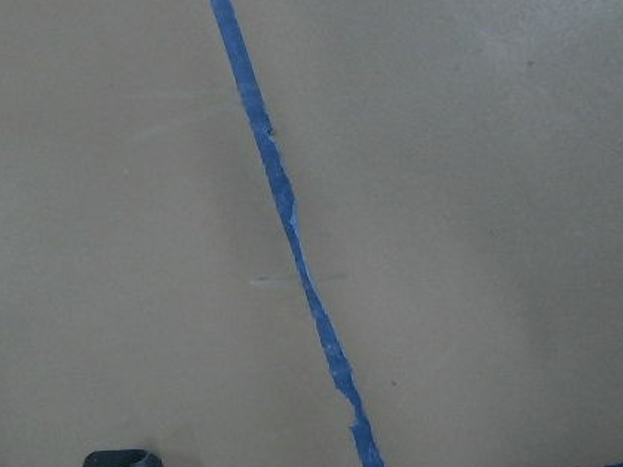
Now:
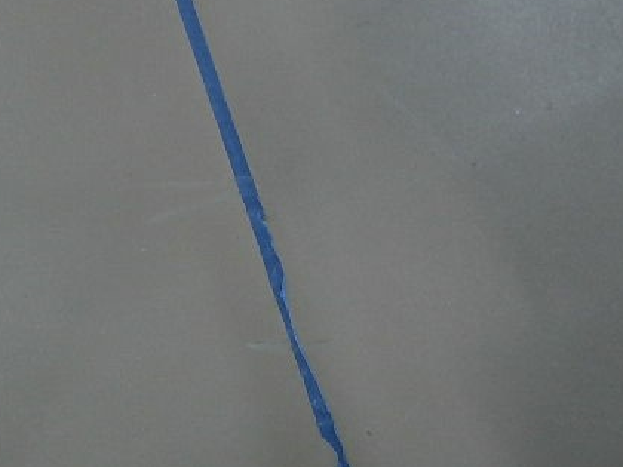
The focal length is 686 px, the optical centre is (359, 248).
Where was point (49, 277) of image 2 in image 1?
[16, 206]
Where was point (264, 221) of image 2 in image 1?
[272, 136]
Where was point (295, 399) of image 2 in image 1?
[306, 344]
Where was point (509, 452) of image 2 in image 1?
[564, 405]
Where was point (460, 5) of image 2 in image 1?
out of view
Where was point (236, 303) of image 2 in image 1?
[237, 232]
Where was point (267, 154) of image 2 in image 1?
[277, 57]
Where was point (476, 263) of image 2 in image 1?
[530, 181]
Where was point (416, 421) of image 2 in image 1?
[450, 369]
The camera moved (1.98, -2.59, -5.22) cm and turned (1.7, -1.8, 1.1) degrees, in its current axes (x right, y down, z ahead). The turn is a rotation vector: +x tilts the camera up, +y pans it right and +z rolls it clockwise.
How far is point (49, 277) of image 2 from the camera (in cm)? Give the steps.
Same point in image 1: (16, 206)
Lens distortion: small
With the camera's turn undone = (16, 206) rotated by (-1.7, 1.8, -1.1) degrees = (42, 233)
Parallax in y = 233 - 277 = -44 px
Pixels from centre = 233 - 248 = -15 px
Depth = (focal length * move down - pixels from centre * move ahead) / parallax = (686 * (-2.59) - (-15) * (-5.22)) / (-44) = (-1776.74 - 78.3) / (-44) = -1855.04 / (-44) = 42.2 cm
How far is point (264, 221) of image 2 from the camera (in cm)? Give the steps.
Same point in image 1: (272, 136)
Lens distortion: small
With the camera's turn undone = (272, 136) rotated by (-1.7, 1.8, -1.1) degrees = (292, 159)
Parallax in y = 159 - 221 = -62 px
Pixels from centre = 159 - 248 = -89 px
Depth = (focal length * move down - pixels from centre * move ahead) / parallax = (686 * (-2.59) - (-89) * (-5.22)) / (-62) = (-1776.74 - 464.58) / (-62) = -2241.32 / (-62) = 36.2 cm
